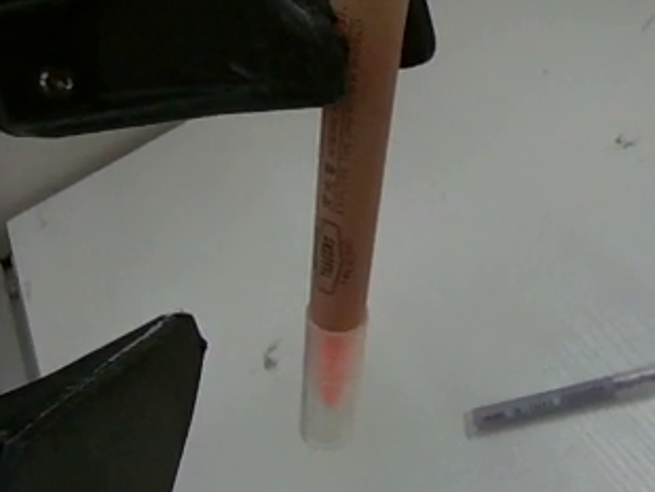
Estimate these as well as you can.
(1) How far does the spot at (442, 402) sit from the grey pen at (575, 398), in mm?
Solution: I'd say 74 millimeters.
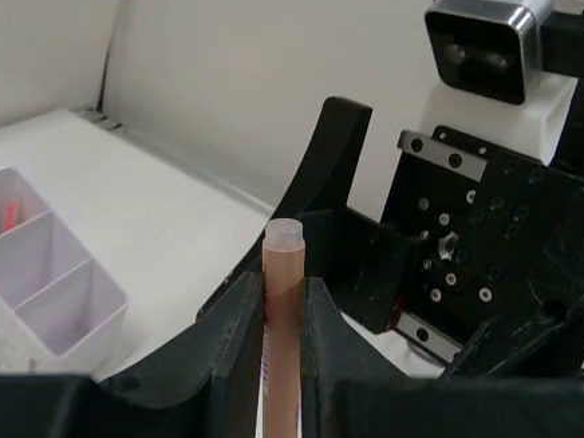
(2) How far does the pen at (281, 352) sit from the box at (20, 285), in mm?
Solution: I'd say 412 millimeters.
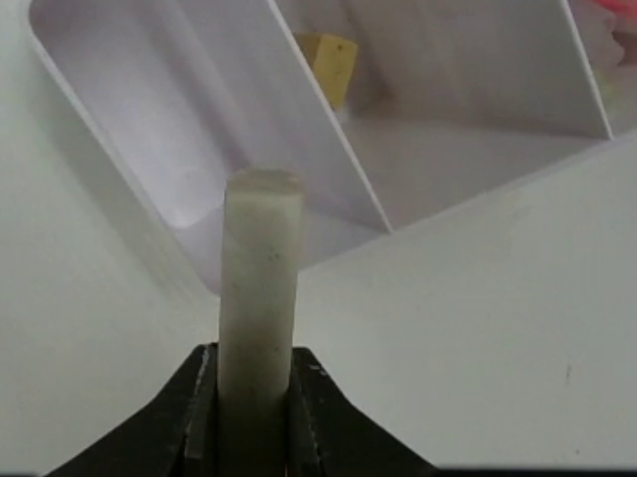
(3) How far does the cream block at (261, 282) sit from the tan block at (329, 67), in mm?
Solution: I'd say 127 millimeters.
